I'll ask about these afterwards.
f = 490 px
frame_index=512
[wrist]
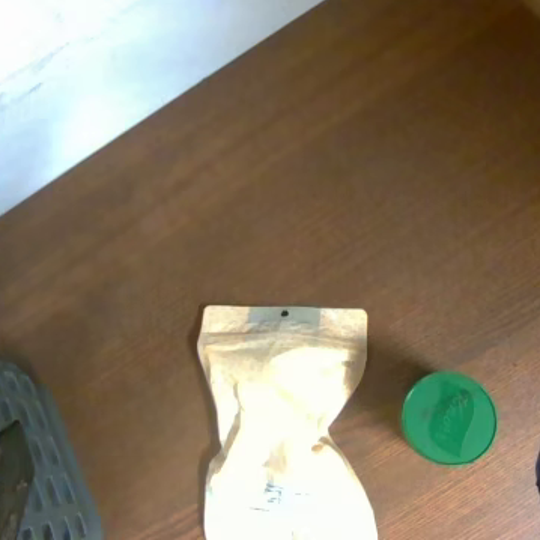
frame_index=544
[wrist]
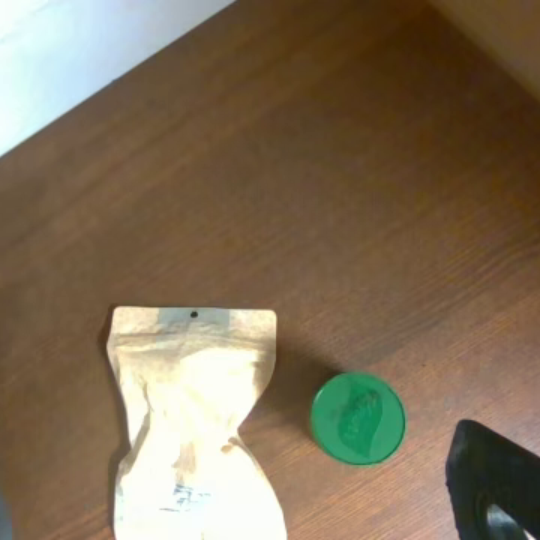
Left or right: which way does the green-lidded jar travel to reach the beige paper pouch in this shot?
left
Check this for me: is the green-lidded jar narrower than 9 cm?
yes
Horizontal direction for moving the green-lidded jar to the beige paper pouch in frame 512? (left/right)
left
